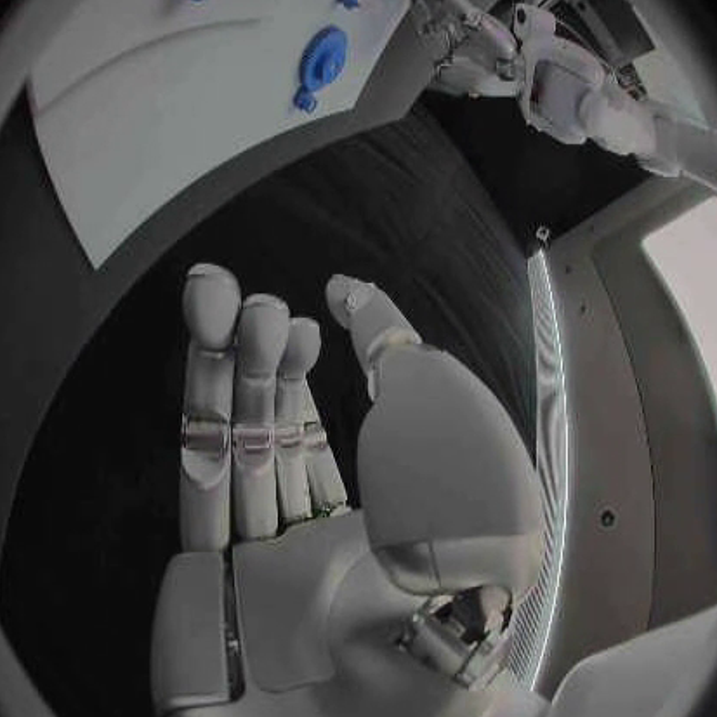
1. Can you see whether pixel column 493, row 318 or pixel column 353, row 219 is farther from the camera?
pixel column 493, row 318
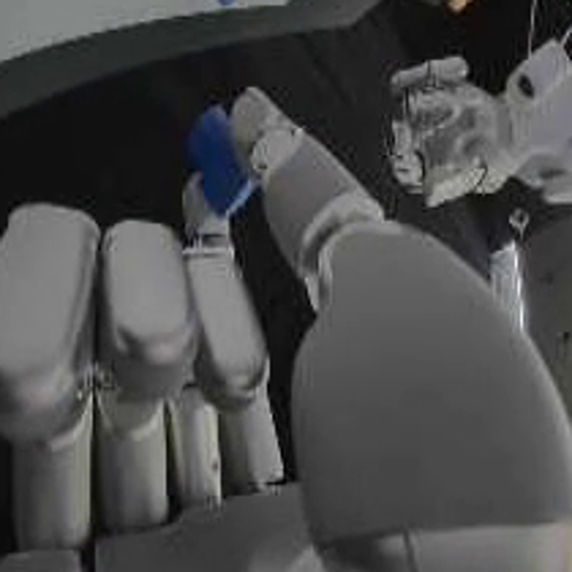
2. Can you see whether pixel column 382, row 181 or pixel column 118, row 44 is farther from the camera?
pixel column 382, row 181
